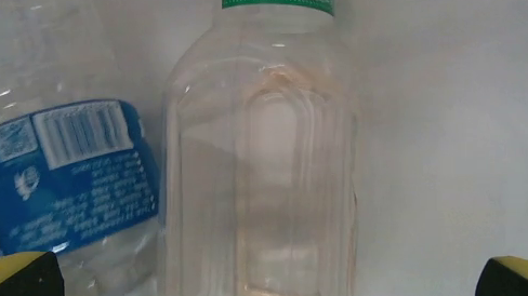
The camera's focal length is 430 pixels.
Q1. From the camera's view, which way should the blue-labelled bottle near (60,177) not be slid if it is meant to get closer to the green-banded bottle near (260,186) sideways: right or left?
A1. left

Q2. If a robot mixed up left and right and fetched what it thought was the left one of the green-banded bottle near (260,186) and the blue-labelled bottle near (60,177) in this image, which would it bring, the blue-labelled bottle near (60,177) or the green-banded bottle near (260,186)?
A2. the green-banded bottle

